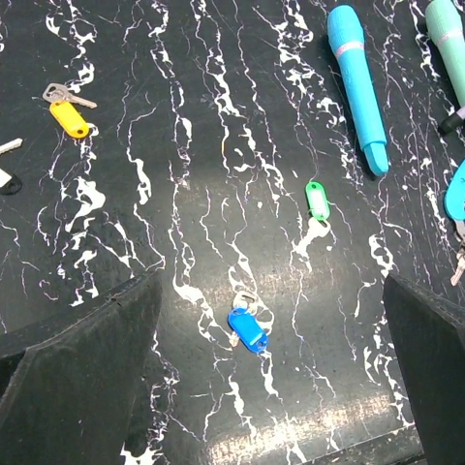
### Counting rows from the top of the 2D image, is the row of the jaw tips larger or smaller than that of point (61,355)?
The row number is smaller for the jaw tips.

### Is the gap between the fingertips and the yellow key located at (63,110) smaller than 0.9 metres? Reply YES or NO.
YES.

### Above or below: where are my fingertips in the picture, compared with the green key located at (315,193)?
In the picture, the fingertips are below the green key located at (315,193).

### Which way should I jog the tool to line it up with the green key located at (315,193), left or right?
Right.

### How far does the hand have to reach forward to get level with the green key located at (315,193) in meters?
0.235 metres in the pointing direction.

